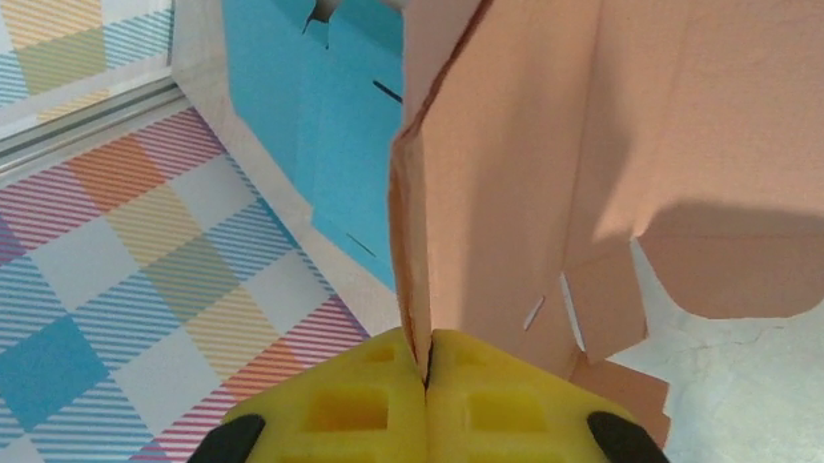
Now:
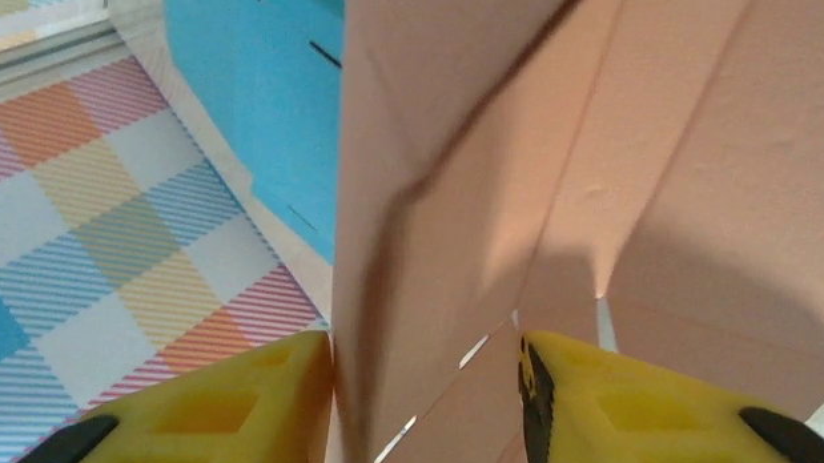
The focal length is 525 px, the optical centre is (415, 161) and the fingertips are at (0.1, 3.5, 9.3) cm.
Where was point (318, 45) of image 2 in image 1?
[381, 84]
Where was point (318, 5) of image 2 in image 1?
[380, 49]
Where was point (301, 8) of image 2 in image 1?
[365, 53]
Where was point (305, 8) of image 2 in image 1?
[369, 52]
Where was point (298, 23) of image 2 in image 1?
[363, 65]
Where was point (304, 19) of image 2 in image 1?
[368, 62]
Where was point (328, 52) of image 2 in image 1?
[390, 89]
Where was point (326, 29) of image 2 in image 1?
[388, 69]
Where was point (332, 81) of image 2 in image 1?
[393, 114]
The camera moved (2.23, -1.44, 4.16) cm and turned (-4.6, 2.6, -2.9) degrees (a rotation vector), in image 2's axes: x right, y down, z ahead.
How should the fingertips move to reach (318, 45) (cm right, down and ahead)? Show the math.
Match in image 1: (381, 84)
Lens distortion: small
With the camera's turn undone = (381, 84) rotated by (4.6, -2.6, 2.9) degrees = (361, 38)
Shift in x = 361 - 318 = 43 px
Pixels from centre = 361 - 415 = -54 px
Depth = (focal length × move right - pixels from centre × move ahead) / shift = (525 × 2.23 - (-54) × 4.16) / 43 = (1170.75 - (-224.64)) / 43 = 1395.39 / 43 = 32.5 cm
Right of the camera = (x - centre x) × depth / focal length = (318 - 415) × 32.5 / 525 = -6.0 cm
Down from the camera = (y - centre y) × depth / focal length = (45 - 161) × 32.5 / 525 = -7.2 cm
Offset = (right, down, depth) - fingertips = (-6.0, -7.2, 32.5) - (0.1, 3.5, 9.3) = (-6.1, -10.7, 23.2) cm
Between the fingers? no
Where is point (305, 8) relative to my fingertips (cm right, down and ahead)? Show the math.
Match in image 1: (369, 52)
Lens distortion: small
With the camera's turn undone = (369, 52) rotated by (4.6, -2.6, 2.9) degrees = (350, 4)
Shift in x = 350 - 305 = 45 px
Pixels from centre = 350 - 415 = -65 px
Depth = (focal length × move right - pixels from centre × move ahead) / shift = (525 × 2.23 - (-65) × 4.16) / 45 = (1170.75 - (-270.4)) / 45 = 1441.15 / 45 = 32.0 cm
Right of the camera = (x - centre x) × depth / focal length = (305 - 415) × 32.0 / 525 = -6.7 cm
Down from the camera = (y - centre y) × depth / focal length = (8 - 161) × 32.0 / 525 = -9.3 cm
Offset = (right, down, depth) - fingertips = (-6.7, -9.3, 32.0) - (0.1, 3.5, 9.3) = (-6.8, -12.8, 22.7) cm
Between the fingers? no
